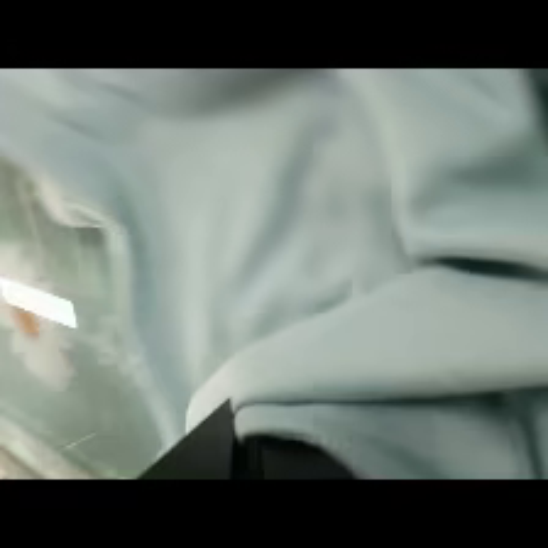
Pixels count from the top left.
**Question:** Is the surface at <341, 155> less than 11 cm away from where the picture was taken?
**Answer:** no

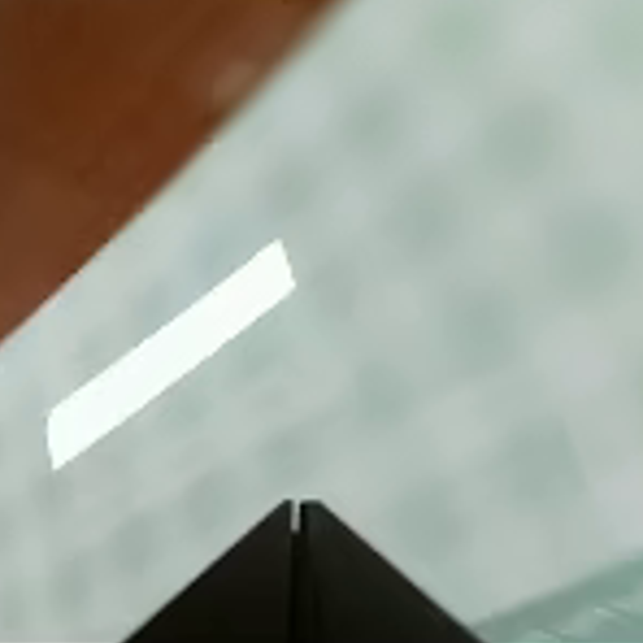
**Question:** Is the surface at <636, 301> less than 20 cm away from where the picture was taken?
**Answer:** no

